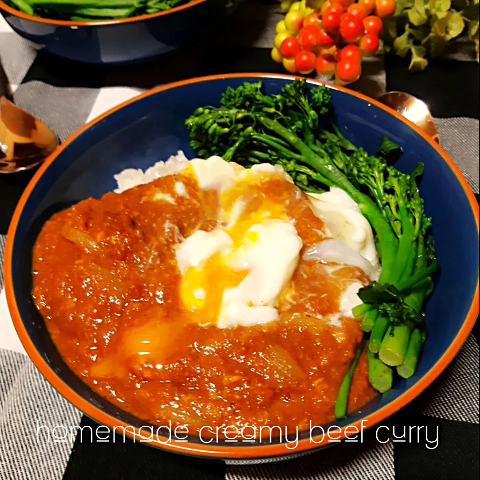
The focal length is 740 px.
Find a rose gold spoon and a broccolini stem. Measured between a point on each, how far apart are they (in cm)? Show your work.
Rose gold spoon: pixel (412, 111), depth ~ 39.4 cm
Broccolini stem: pixel (348, 187), depth ~ 34.3 cm
Difference in the image plane ~ 6.1 cm
Depth difference = 39.4 - 34.3 = 5.1 cm
Total distance = sqrt(difference in the image plane**2 + depth difference**2) = sqrt(6.1**2 + 5.1**2) = 8.0 cm
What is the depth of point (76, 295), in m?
0.306
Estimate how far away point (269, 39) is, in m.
0.451
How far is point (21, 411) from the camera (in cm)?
30.6
